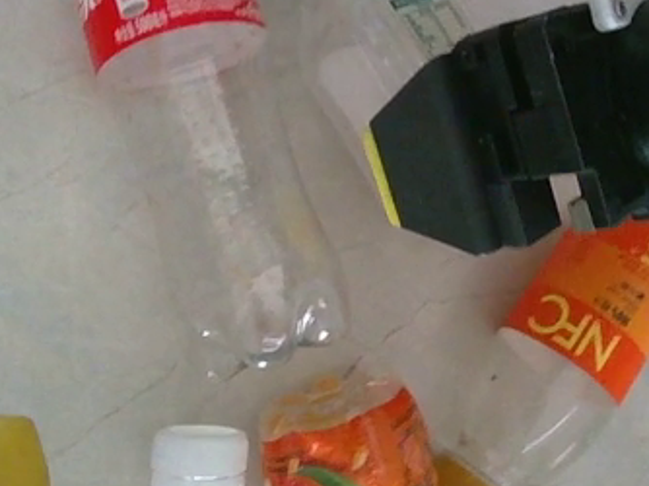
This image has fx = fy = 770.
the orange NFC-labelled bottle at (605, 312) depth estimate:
30.1 centimetres
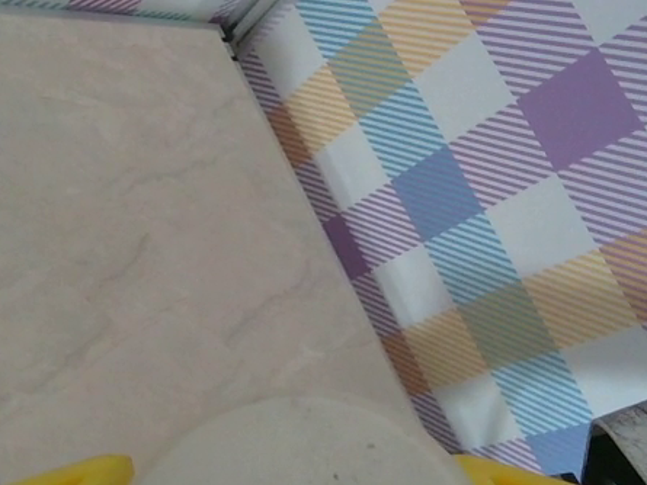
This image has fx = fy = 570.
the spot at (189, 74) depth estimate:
66.7 centimetres
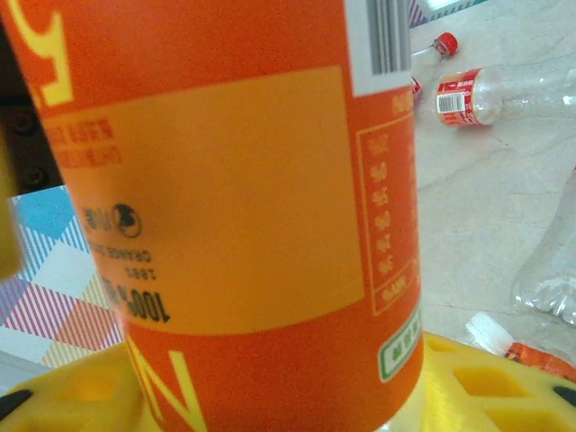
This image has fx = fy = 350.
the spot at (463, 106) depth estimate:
38.3 centimetres
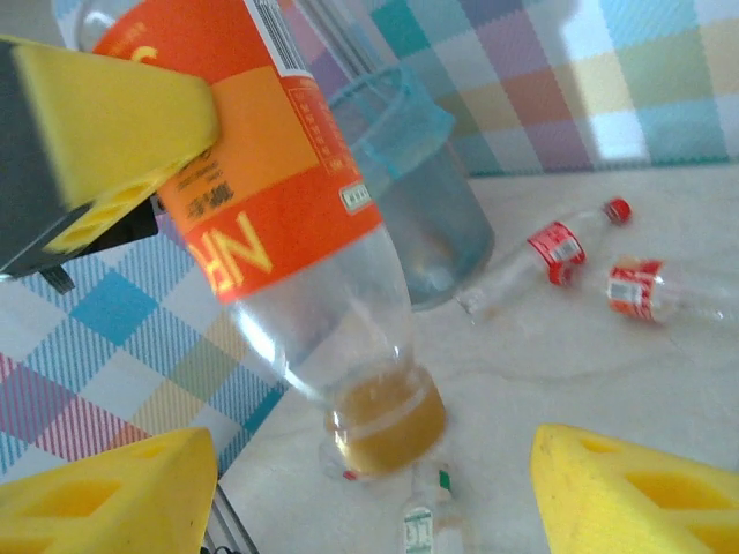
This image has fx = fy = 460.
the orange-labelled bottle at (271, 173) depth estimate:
11.8 centimetres
